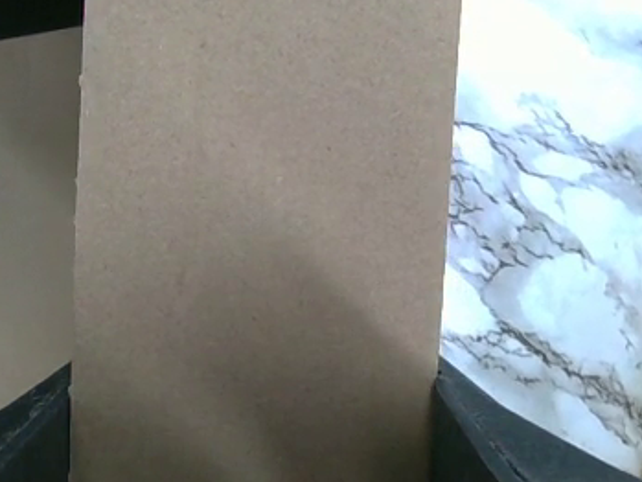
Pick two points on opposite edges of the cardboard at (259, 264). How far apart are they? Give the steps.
Real span ≈ 5.7 cm
Opposite edges: (77, 257), (441, 271)
Span in the image = sqrt((441 - 77)^2 + (271 - 257)^2) = 364 px
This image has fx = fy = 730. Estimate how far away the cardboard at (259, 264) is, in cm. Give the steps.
Distance = focal length * real span / span in the image = 730 * 5.7 / 364 = 11.4 cm
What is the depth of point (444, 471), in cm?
10.5
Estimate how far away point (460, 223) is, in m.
0.320
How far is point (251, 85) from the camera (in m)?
0.110
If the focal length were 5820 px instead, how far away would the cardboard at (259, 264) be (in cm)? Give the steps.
Distance = focal length * real span / span in the image = 5820 * 5.7 / 364 = 91.1 cm
